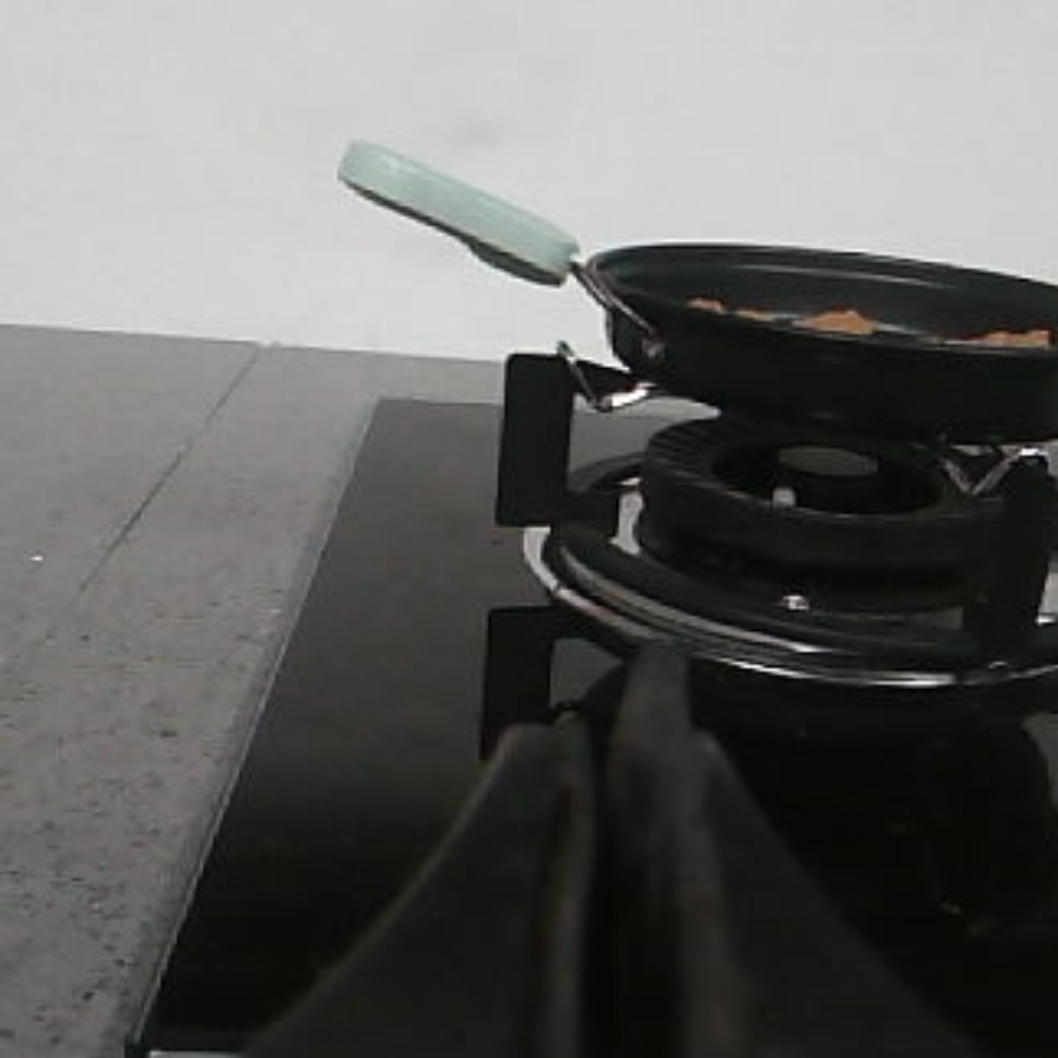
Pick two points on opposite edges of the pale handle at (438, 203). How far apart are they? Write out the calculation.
Physical size ≈ 6.3 cm
Edge pixels: (346, 157), (572, 270)
Size in pixels = √((572 − 346)² + (270 − 157)²) = 253 px
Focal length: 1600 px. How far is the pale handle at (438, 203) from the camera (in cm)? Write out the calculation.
Depth = focal length × physical size / size in pixels = 1600 × 6.3 / 253 = 39.8 cm
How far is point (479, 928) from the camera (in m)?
0.088
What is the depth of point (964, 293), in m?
0.532
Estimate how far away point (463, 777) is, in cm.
34.9
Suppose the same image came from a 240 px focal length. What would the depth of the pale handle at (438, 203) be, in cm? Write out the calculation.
Depth = focal length × physical size / size in pixels = 240 × 6.3 / 253 = 6.0 cm
